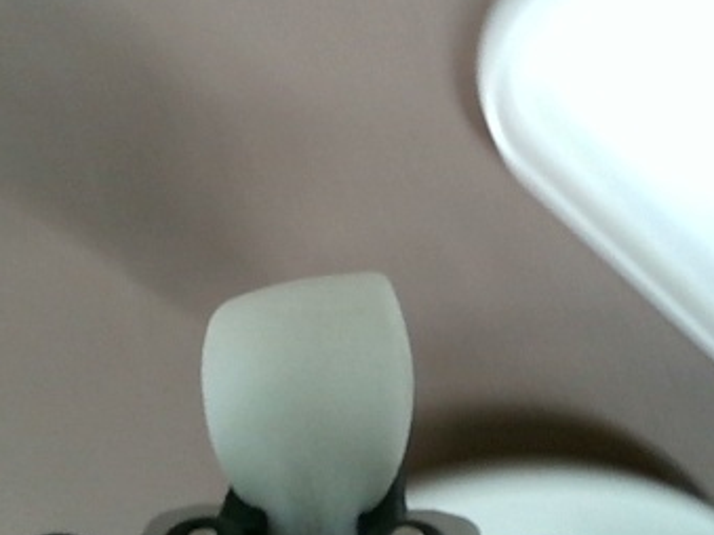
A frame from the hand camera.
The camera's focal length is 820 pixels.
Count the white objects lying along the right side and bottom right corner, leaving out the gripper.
There are two white objects there.
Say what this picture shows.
A pale, rounded gripper tip with dark fittings is seen over a plain brownish surface, with parts of two smooth white objects in view.
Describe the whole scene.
A plain brownish surface fills most of the view, with a soft shadow across the upper left. A pale gripper tip reaches up from the bottom edge, held by dark parts. A bright white object with a rounded corner is cut off at the upper right, and another white object with a curved edge is partly visible at the lower right.
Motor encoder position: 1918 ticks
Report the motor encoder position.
1918 ticks
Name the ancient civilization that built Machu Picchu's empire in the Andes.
The Inca civilization built it.
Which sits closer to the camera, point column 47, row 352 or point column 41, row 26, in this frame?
point column 41, row 26
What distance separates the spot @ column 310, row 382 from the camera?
about 12.6 centimeters
